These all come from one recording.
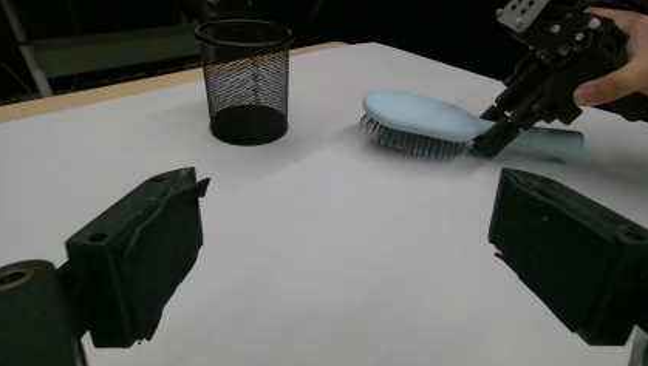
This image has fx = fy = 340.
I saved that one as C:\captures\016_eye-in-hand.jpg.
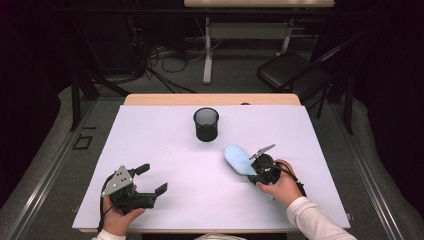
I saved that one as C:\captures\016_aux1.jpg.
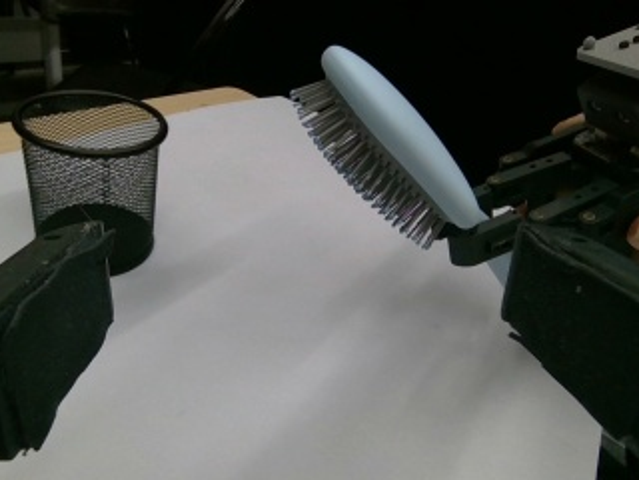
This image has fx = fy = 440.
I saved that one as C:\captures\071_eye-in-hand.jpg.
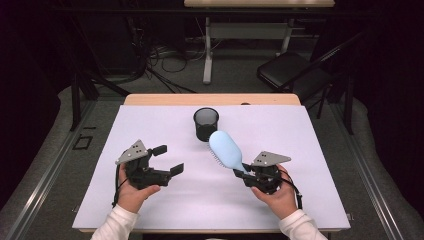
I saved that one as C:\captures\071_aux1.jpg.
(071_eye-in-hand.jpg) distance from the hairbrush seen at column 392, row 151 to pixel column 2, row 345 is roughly 0.18 meters
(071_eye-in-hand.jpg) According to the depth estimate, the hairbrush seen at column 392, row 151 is 0.21 meters from the camera.
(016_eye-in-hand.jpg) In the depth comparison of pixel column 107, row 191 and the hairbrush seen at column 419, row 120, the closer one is pixel column 107, row 191.
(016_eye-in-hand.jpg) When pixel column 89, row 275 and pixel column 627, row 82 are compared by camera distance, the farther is pixel column 627, row 82.
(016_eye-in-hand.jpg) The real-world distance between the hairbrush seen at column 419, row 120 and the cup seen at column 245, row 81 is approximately 0.17 meters.
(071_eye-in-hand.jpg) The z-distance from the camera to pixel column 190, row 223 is 0.36 meters.
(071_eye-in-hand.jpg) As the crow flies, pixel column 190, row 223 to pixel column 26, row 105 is 0.15 meters.
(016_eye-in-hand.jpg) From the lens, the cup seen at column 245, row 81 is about 0.30 meters away.
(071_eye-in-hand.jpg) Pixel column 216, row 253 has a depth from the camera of 0.34 meters.
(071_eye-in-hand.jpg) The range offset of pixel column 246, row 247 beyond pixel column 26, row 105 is 0.11 meters.
